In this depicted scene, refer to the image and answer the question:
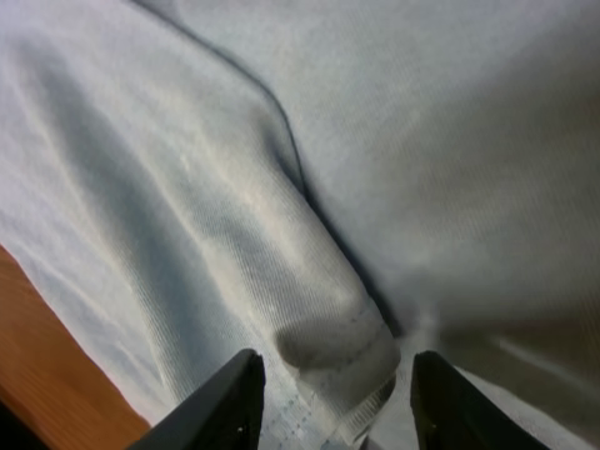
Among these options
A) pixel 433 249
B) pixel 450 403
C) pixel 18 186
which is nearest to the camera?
pixel 450 403

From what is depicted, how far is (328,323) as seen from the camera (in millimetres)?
105

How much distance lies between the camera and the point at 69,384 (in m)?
0.26

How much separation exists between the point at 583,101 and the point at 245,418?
3.50 inches

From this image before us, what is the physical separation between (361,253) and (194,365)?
7.7 cm

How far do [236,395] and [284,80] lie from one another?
2.93 inches

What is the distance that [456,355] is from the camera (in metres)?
0.10

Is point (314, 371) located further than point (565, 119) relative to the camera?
Yes

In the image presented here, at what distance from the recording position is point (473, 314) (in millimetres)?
92

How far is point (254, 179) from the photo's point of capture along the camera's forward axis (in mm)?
113

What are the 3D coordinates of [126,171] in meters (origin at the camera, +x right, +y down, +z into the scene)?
(-0.061, -0.019, 0.149)

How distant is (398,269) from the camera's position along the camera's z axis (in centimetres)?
9.9

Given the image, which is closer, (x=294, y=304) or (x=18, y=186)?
(x=294, y=304)

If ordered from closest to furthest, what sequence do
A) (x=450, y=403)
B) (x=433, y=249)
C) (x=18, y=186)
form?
(x=450, y=403) < (x=433, y=249) < (x=18, y=186)

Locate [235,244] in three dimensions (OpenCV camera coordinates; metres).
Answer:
(-0.018, 0.006, 0.120)

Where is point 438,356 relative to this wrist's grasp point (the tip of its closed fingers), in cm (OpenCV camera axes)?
(2.1, -0.7, -1.2)

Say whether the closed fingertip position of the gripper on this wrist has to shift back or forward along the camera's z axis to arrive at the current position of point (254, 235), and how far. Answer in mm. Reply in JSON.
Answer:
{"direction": "forward", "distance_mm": 23}

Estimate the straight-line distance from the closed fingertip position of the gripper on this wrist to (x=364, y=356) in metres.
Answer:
0.01

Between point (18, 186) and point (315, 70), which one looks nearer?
point (315, 70)

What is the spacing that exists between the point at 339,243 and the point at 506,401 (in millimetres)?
57

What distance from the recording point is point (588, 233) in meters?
0.07

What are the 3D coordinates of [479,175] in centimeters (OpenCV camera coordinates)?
(3.8, -1.0, 8.3)

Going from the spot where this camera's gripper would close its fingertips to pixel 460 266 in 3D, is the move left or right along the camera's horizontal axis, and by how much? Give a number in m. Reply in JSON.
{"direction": "right", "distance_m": 0.028}

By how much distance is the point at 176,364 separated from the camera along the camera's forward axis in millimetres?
143

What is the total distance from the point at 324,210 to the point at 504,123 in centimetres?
4.9

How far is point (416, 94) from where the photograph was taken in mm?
85

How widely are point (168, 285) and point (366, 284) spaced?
0.243 feet
